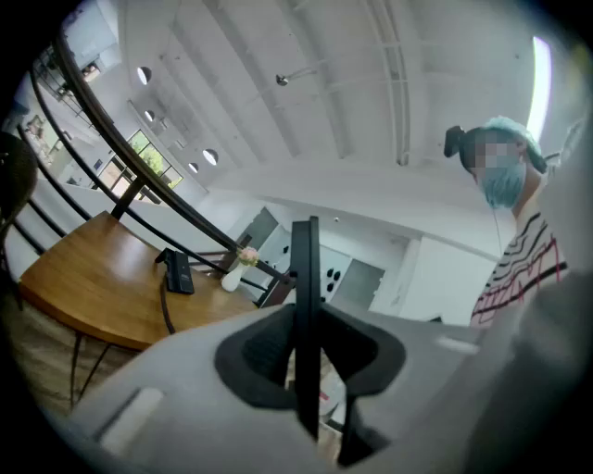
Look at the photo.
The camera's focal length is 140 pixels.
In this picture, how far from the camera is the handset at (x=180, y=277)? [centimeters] around 57.6 centimeters
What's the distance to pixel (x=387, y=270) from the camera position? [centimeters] around 361.8 centimeters
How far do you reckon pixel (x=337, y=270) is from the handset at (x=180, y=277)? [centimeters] around 420.7 centimeters
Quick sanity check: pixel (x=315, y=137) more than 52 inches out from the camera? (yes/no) yes
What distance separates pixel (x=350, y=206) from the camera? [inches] around 85.1 inches
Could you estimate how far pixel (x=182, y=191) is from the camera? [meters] around 4.438 meters
